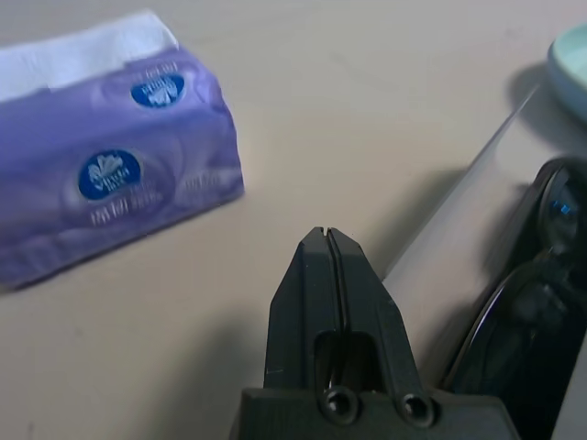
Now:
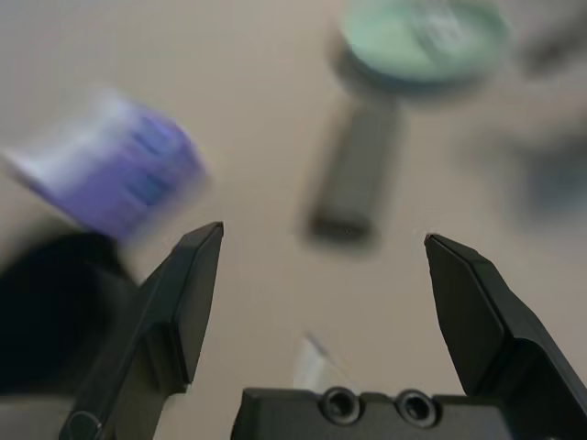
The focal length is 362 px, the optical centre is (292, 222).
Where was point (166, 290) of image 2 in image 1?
on the gripper
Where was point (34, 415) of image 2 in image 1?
out of view
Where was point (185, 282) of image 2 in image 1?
on the gripper
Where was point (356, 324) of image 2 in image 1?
out of view
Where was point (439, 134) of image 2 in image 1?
out of view
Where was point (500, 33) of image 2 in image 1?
out of view
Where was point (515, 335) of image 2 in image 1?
on the gripper
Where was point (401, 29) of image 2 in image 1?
out of view
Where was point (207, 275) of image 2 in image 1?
on the gripper
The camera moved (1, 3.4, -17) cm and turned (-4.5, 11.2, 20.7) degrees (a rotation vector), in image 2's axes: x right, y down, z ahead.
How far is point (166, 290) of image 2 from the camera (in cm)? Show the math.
Match in image 1: it moves with the camera, so can't triangulate
Depth by eye ≈ 8.5 cm
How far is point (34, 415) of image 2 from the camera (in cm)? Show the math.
Match in image 1: out of view, so can't triangulate
Depth by eye ≈ 24.5 cm
